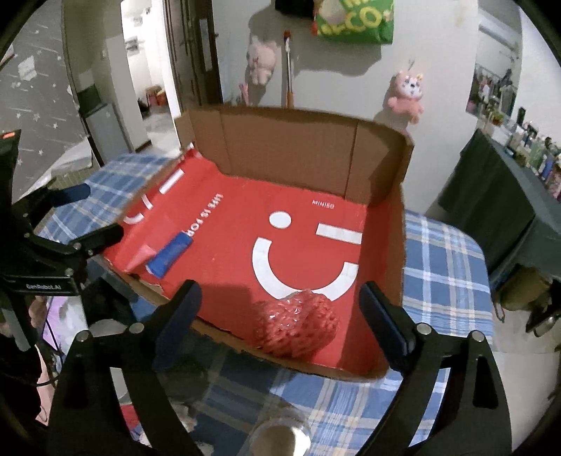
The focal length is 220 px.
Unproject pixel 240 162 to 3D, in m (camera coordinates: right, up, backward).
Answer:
(-0.068, 0.109, -0.372)

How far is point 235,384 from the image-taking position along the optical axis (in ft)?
0.565

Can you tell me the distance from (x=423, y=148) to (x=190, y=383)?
50.76 inches

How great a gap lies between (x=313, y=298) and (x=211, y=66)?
911 mm

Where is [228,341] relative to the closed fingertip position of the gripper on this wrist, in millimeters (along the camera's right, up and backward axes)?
(-47, -72, -46)

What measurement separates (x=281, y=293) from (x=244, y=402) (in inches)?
5.18

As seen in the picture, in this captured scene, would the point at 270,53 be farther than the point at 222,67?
No

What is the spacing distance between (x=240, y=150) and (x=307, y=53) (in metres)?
0.922

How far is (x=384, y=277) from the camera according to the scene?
21.8 cm

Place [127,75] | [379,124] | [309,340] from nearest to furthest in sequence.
[309,340] < [379,124] < [127,75]

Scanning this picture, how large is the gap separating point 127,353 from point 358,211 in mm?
332

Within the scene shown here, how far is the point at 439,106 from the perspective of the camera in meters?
0.723

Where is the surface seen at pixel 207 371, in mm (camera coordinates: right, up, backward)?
(-75, -155, -180)

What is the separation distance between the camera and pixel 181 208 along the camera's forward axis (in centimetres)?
33.2

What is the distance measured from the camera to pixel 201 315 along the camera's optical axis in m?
0.220

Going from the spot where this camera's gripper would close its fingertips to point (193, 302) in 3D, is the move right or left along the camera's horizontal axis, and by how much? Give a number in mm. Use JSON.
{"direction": "left", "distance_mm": 43}

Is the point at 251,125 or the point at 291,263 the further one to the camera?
the point at 251,125

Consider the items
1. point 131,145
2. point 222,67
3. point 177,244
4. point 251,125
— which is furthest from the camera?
point 131,145

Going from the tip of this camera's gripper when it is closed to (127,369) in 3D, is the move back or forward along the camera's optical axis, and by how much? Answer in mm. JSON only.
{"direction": "back", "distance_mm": 84}

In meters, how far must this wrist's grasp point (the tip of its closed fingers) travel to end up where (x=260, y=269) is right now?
0.137

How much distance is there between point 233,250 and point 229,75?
4.229ft

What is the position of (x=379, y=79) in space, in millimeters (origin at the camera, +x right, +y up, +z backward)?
(494, 703, -799)

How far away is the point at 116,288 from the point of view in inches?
9.51

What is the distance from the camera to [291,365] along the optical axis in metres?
0.156

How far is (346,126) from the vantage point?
0.847ft

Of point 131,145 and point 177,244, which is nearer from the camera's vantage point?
point 177,244

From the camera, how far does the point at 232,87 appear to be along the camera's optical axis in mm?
1157
